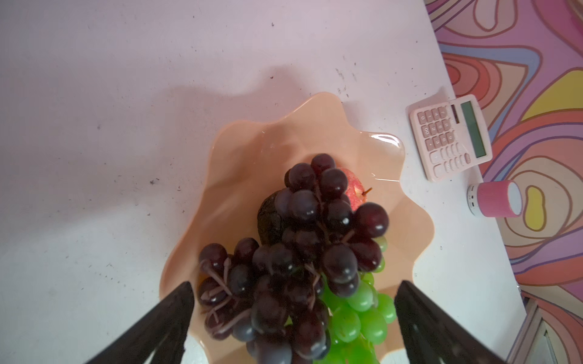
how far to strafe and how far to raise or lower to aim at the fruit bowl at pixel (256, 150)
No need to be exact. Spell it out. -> Left three centimetres; up three centimetres.
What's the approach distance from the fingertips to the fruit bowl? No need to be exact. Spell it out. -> Eleven centimetres.
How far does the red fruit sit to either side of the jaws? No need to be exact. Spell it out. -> Right six centimetres.
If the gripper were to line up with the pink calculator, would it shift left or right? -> Right.
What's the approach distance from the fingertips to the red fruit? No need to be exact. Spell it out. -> Eleven centimetres.
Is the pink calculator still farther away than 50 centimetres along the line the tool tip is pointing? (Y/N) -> N.
